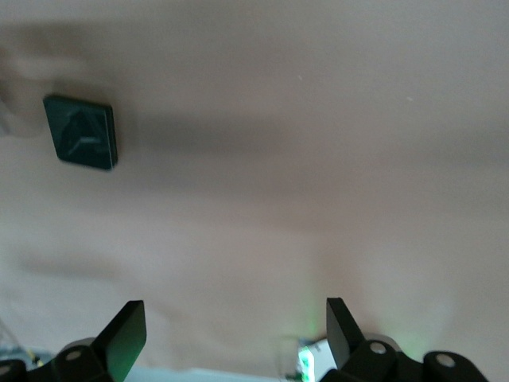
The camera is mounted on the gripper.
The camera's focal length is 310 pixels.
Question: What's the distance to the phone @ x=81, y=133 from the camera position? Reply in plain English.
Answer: The range from the camera to the phone @ x=81, y=133 is 13.9 in.

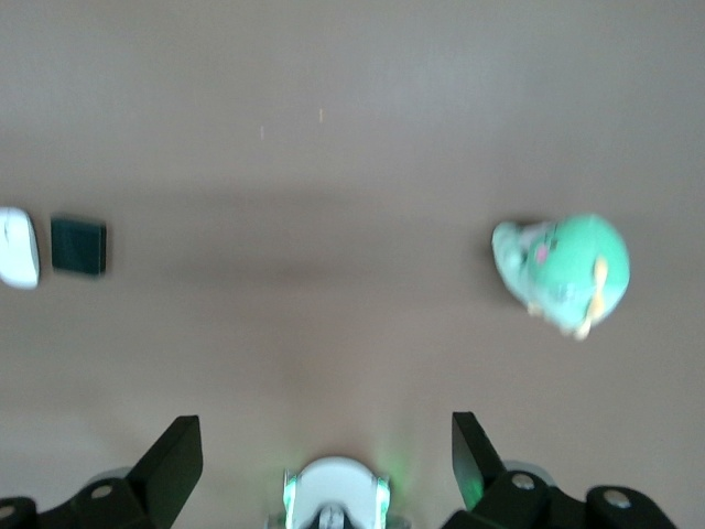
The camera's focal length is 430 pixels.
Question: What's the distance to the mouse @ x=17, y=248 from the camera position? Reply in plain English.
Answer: The range from the camera to the mouse @ x=17, y=248 is 24.6 in.

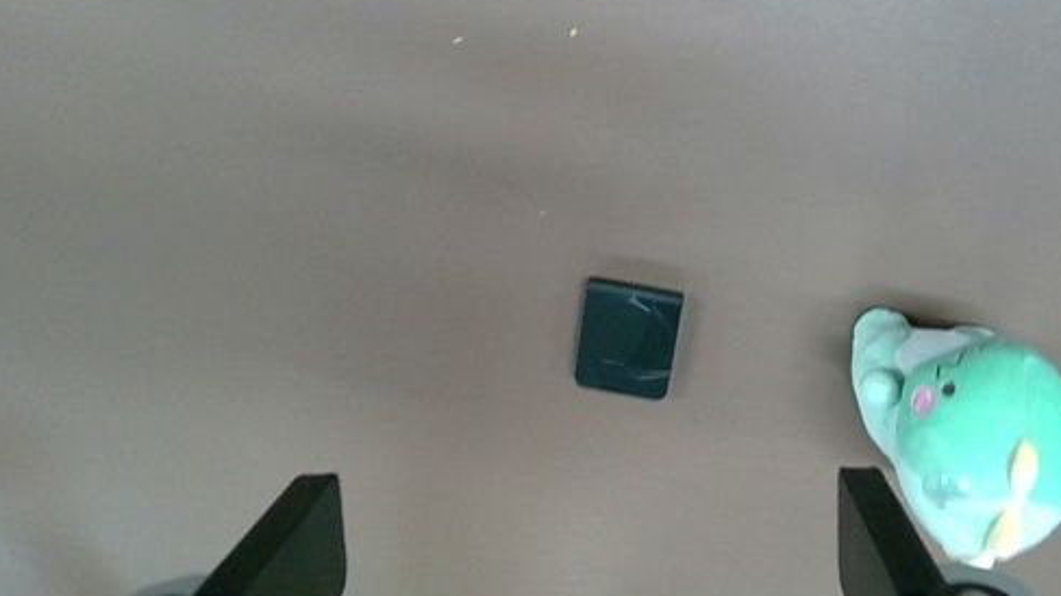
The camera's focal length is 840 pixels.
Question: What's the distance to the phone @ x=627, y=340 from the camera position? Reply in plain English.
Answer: The range from the camera to the phone @ x=627, y=340 is 24.6 in.

